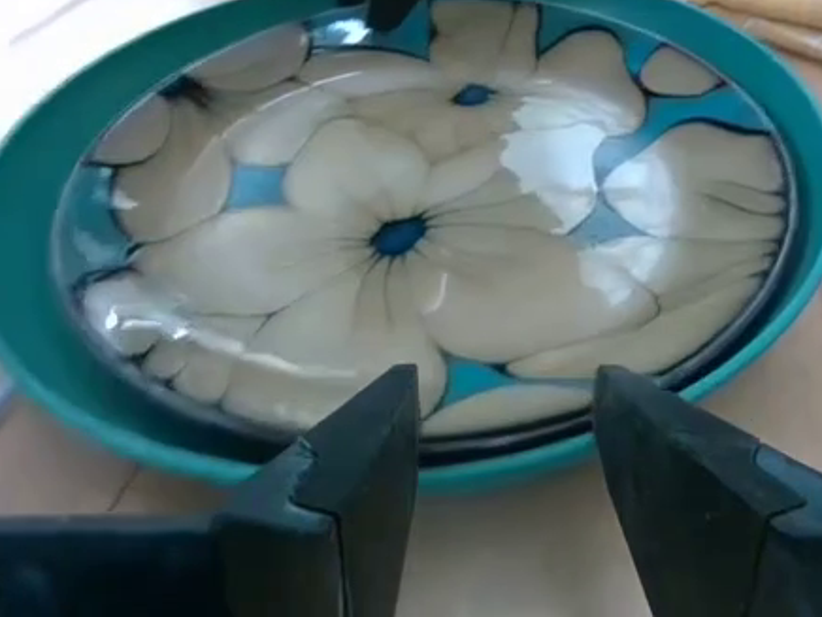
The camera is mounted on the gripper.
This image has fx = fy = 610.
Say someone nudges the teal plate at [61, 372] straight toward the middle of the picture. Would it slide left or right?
right
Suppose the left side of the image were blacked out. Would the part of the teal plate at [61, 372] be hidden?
yes
